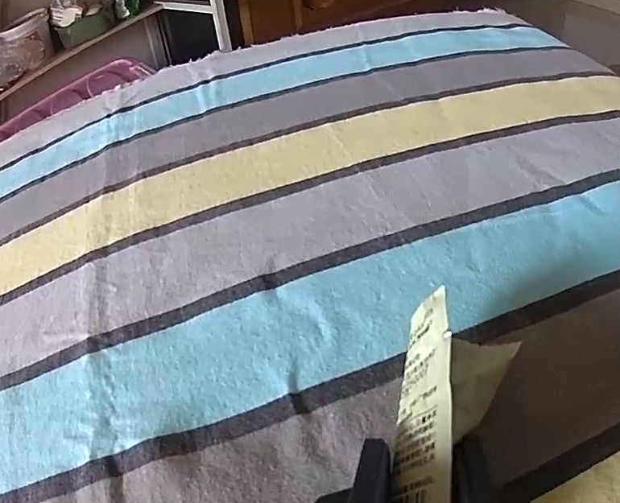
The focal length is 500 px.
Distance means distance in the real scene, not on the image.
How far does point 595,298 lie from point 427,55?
22.4 cm

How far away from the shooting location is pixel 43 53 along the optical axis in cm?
95.7

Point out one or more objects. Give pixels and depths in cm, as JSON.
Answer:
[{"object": "striped cloth", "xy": [104, 272], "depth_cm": 20.1}, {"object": "flat paper wrapper", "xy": [426, 409], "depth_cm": 10.6}]

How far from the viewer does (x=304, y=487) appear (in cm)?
12.3

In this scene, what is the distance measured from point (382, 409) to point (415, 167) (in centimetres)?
12.0

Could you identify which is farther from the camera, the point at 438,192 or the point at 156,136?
the point at 156,136

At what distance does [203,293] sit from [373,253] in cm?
6.5

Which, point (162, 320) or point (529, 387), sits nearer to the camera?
point (529, 387)

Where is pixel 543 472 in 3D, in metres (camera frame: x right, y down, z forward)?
(0.061, 0.059, 0.112)

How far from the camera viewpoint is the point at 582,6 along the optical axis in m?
2.034

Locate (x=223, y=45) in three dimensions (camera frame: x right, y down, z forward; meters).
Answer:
(-0.201, -0.442, 0.994)

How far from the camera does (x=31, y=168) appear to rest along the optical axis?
295 mm

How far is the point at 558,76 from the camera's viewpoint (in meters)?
0.278

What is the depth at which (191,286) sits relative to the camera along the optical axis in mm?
186

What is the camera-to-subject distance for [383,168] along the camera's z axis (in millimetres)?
221

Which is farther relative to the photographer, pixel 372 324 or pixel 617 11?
pixel 617 11

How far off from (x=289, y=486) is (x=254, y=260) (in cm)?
9.0

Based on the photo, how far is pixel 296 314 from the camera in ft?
0.548
